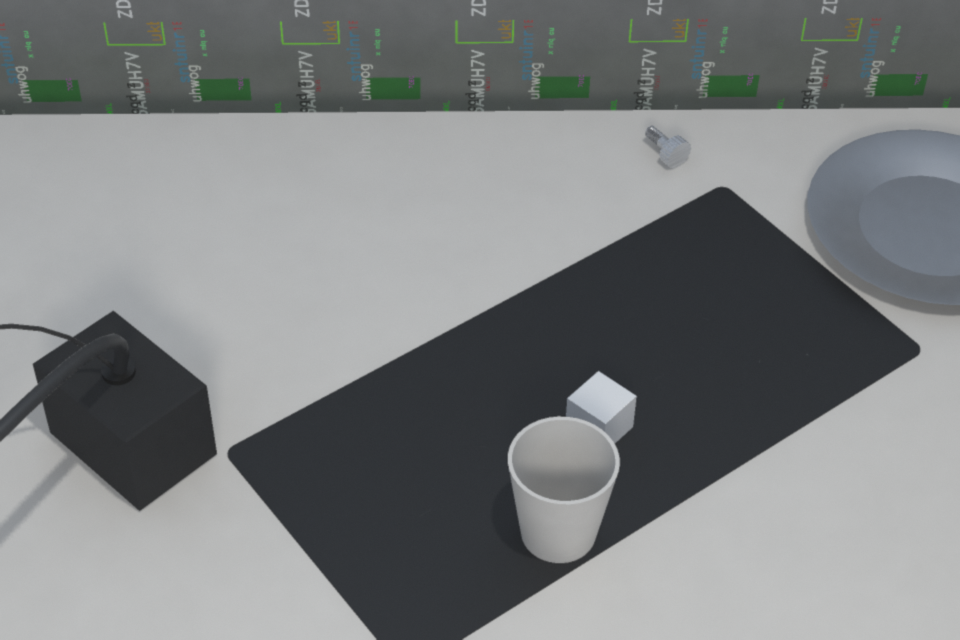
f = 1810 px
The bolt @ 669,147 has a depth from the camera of 1.66m.
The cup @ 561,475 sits 1.39m from the camera.
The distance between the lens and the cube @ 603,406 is 1.43m.
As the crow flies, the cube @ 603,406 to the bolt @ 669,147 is 0.33m.
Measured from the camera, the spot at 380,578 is 1.36m away.
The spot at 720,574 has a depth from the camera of 1.37m.
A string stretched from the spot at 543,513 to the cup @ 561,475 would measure 0.08m.
